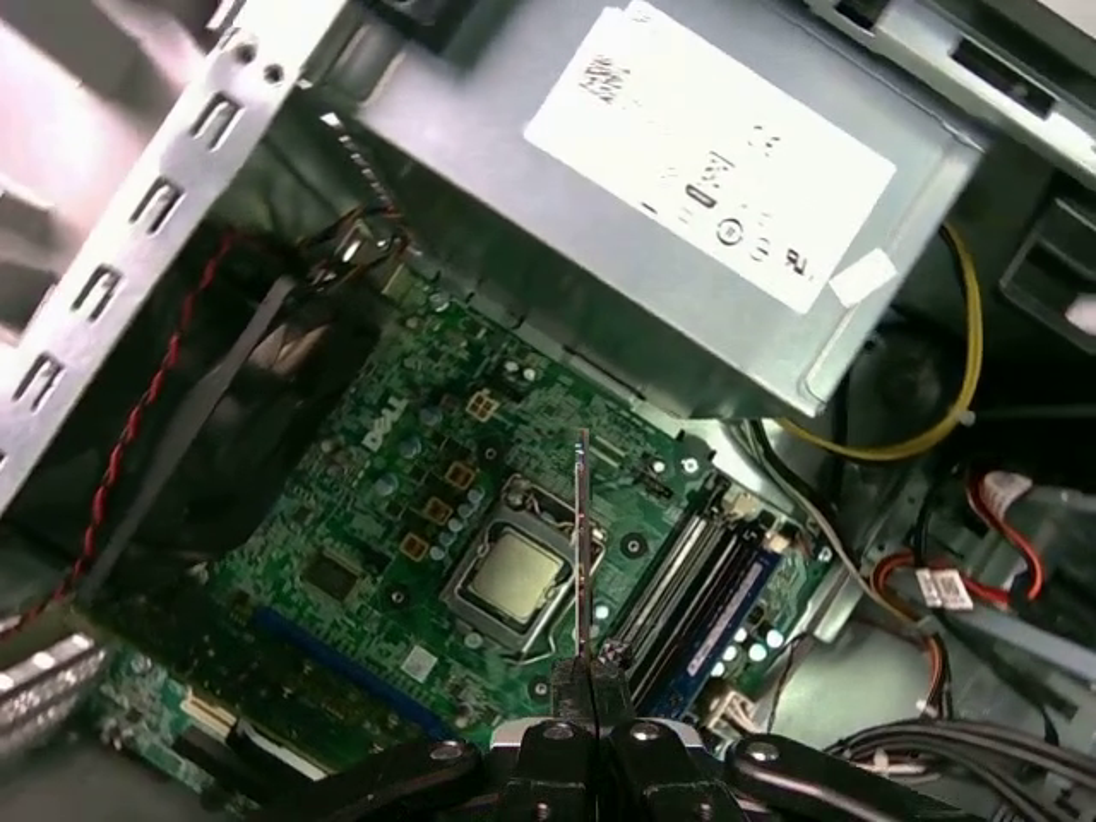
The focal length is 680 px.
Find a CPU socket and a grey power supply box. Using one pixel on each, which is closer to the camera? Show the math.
CPU socket: pixel (511, 583), depth ≈ 29.3 cm
Grey power supply box: pixel (694, 189), depth ≈ 15.9 cm
Compare the depths: 15.9 < 29.3
Closer to the camera: grey power supply box
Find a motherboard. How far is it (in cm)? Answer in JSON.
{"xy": [394, 608], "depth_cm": 29.8}
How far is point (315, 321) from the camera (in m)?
0.210
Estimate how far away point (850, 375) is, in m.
0.313
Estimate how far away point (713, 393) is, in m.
0.204
